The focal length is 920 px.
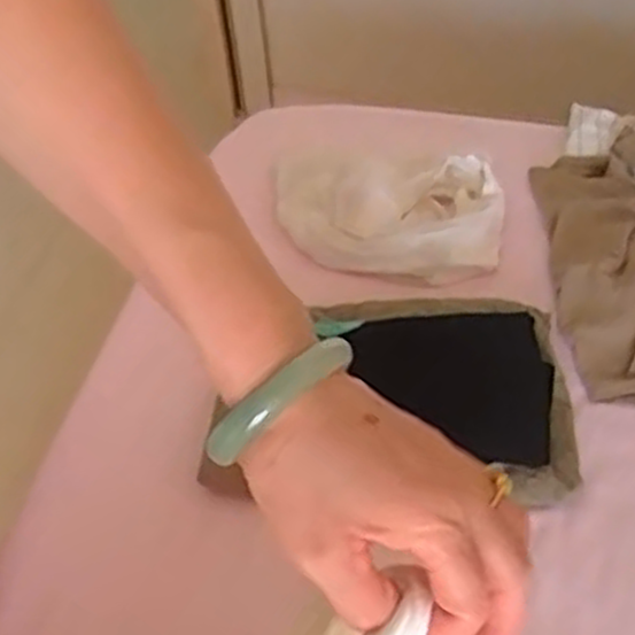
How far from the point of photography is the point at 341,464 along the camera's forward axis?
0.324m

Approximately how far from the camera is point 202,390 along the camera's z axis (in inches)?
32.45

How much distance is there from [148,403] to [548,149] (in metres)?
0.505

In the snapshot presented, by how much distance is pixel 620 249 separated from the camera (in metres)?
0.854

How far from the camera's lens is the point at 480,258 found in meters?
0.857

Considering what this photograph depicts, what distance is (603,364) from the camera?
0.789 meters

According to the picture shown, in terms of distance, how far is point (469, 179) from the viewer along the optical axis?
0.917 m

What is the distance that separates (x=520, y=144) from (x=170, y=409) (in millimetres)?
486

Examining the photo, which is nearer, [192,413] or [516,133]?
[192,413]

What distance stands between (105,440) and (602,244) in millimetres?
491

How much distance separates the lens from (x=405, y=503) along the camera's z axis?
0.323 metres

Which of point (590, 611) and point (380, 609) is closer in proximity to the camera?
point (380, 609)

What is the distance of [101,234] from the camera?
1.164 ft

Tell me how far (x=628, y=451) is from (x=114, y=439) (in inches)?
17.37

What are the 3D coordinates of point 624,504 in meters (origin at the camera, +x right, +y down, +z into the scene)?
(0.241, 0.147, 0.702)

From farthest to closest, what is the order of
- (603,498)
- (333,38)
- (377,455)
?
(333,38) > (603,498) > (377,455)

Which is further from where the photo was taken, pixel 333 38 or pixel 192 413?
pixel 333 38

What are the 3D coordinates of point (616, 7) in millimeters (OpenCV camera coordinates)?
(448, -465, 1362)

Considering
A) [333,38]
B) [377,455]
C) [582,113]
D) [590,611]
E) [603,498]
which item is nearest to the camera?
[377,455]

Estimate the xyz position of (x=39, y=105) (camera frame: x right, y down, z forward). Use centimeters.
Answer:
(-9.8, -7.5, 33.6)

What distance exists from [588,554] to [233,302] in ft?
1.483

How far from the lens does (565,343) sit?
790 mm

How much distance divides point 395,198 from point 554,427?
287 millimetres
